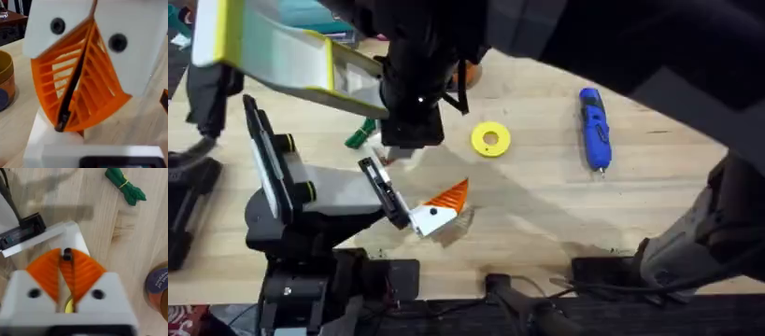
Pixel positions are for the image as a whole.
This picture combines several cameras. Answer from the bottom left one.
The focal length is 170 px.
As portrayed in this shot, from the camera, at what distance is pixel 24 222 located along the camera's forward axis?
16.4 cm

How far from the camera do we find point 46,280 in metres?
0.16

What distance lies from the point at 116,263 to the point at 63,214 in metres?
0.17

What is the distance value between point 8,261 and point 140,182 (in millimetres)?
338

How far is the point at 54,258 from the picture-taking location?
18.1 cm

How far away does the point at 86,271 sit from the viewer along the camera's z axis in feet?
0.56

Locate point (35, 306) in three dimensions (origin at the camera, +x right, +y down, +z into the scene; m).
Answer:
(-0.033, 0.037, 0.113)

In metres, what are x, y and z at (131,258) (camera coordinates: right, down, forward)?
(0.111, 0.015, 0.426)

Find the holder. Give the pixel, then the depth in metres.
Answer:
[70,233], 0.192 metres

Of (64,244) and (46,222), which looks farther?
(46,222)

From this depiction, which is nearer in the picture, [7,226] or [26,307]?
[26,307]

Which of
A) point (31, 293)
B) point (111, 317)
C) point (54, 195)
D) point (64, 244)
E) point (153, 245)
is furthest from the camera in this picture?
point (153, 245)

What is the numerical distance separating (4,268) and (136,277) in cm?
31.7

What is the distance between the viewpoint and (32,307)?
4.40 inches

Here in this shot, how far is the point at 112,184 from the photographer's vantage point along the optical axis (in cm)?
37.5

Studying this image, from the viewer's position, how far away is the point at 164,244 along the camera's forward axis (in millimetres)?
438

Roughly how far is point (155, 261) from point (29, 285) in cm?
37.3

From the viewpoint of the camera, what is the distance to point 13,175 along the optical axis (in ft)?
1.06
